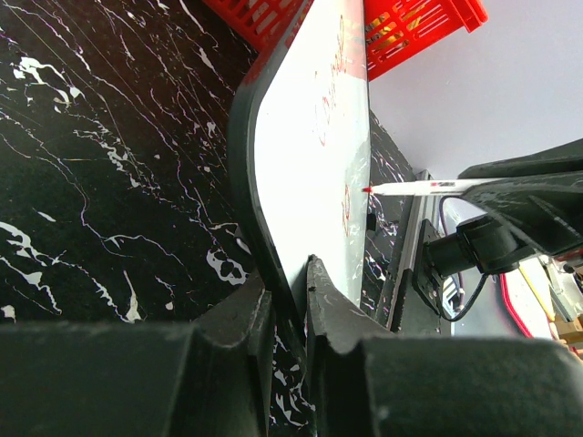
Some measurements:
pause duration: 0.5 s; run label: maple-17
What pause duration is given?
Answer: The pause duration is 0.5 s.
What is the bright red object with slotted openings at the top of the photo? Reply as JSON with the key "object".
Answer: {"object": "plastic basket"}
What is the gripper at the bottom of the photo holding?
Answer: It is holding a white panel with a black edge.
From where this photo was taken, how far away is the marker at <419, 187>?
Answer: 9.3 inches from the camera.
Point <367, 288> vs point <567, 228>: how much deeper into the scene is the first?
Answer: It's 8.5 inches deeper.
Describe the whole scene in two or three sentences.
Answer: A dark gripper in the foreground holds a white panel with a black edge over a black, white-veined marble-look surface. On the right, another dark gripper brings a thin white marker with a red tip up to the panel. A red basket is at the top, and the floor beyond the table is pale.
